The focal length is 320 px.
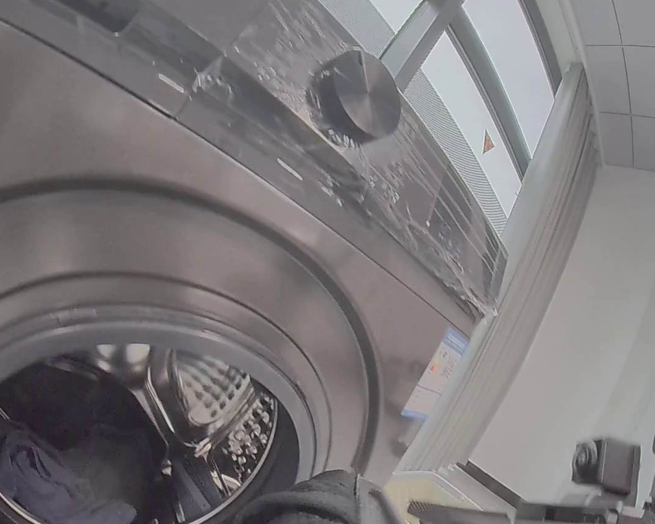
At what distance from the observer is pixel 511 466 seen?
1.794m

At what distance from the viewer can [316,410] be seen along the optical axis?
0.255 m

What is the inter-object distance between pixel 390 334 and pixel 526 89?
206.7 cm

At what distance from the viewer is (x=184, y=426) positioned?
0.487 m

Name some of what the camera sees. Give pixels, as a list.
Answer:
- fabric (306, 513)

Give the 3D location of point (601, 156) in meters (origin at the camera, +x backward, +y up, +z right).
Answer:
(-2.167, 1.005, 2.312)

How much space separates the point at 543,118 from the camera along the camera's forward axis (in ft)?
5.907

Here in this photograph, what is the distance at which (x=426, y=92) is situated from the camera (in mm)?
1237

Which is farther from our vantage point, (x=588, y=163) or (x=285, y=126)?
(x=588, y=163)

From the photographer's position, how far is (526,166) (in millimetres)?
1808

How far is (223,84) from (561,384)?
102.91 inches

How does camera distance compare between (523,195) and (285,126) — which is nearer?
(285,126)

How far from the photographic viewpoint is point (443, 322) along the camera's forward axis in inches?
12.40

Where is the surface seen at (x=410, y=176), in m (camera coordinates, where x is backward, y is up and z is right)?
(-0.242, 0.068, 0.063)

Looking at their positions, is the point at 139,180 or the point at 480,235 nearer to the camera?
the point at 139,180

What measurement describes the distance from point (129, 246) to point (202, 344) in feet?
0.236

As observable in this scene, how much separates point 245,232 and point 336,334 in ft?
0.362

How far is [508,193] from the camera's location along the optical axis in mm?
1829
